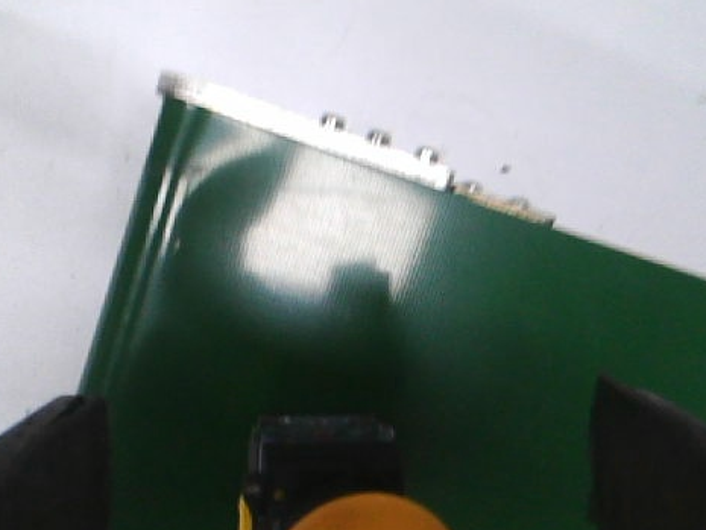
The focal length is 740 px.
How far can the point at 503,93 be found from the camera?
0.916 feet

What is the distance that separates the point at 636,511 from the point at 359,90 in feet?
0.644

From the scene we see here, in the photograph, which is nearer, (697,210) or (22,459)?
(22,459)

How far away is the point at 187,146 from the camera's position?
0.192 metres

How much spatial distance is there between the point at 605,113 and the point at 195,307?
0.589 ft

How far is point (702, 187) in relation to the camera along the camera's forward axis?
296 millimetres

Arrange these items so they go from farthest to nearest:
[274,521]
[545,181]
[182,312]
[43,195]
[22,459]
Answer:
[545,181]
[43,195]
[182,312]
[274,521]
[22,459]

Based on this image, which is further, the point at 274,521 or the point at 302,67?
the point at 302,67

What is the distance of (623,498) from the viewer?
106mm

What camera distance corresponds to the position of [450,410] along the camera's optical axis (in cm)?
21.1

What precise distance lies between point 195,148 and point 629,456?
0.131m

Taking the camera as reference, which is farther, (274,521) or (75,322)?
(75,322)

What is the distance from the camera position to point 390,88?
10.68 inches

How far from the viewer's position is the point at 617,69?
287 millimetres

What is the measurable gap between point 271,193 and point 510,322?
77 millimetres

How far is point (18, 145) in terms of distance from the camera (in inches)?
9.81

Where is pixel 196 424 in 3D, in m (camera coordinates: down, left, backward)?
(0.042, 0.042, -0.198)

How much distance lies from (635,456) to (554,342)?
0.113 m

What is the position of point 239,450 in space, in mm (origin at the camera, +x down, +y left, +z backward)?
(50, 31, -201)

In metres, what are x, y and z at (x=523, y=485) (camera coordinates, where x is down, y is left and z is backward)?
(0.064, -0.049, -0.217)

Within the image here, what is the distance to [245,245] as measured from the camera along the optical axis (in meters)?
0.197

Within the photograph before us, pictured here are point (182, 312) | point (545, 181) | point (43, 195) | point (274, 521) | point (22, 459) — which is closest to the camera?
point (22, 459)
